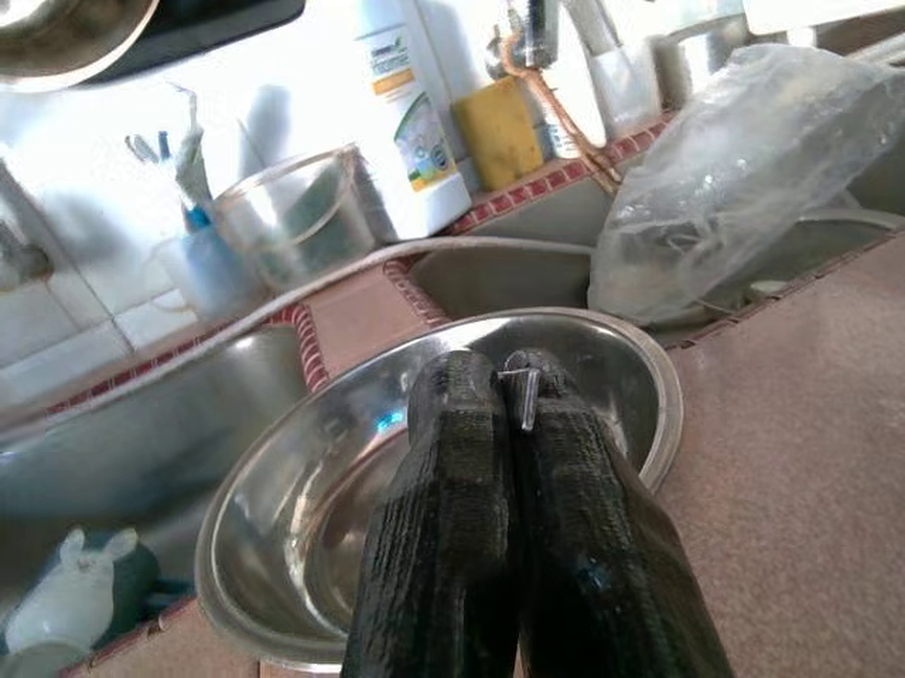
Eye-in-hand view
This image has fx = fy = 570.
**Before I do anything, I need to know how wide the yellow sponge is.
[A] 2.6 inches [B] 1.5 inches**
[A] 2.6 inches

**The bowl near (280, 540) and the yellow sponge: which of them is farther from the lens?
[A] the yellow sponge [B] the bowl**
[A] the yellow sponge

